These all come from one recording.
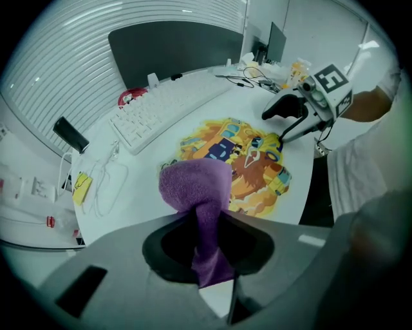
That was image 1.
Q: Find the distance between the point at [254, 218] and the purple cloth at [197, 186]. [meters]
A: 0.057 m.
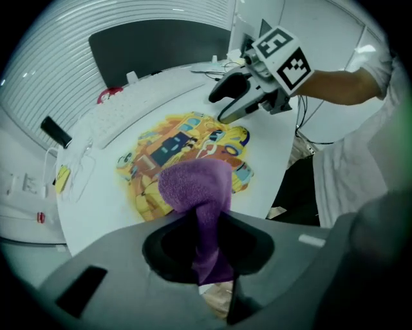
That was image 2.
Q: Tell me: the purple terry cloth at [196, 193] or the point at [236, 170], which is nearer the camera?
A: The purple terry cloth at [196, 193].
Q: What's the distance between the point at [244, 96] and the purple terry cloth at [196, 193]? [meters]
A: 0.166 m.
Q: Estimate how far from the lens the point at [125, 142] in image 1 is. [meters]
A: 0.146 m.
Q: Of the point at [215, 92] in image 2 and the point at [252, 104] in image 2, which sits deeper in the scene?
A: The point at [215, 92] in image 2.
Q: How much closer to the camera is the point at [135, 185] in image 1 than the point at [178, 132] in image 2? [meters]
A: 0.042 m.
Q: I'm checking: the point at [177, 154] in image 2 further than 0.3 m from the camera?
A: No.
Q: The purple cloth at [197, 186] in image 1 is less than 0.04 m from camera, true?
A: No.
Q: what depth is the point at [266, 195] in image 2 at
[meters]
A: 0.132 m.
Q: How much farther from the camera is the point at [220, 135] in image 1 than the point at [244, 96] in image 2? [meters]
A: 0.046 m.
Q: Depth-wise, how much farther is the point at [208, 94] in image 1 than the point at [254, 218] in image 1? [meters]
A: 0.160 m.
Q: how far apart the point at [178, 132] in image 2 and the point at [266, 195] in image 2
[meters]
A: 0.188 m.
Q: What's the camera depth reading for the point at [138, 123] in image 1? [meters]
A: 0.159 m.
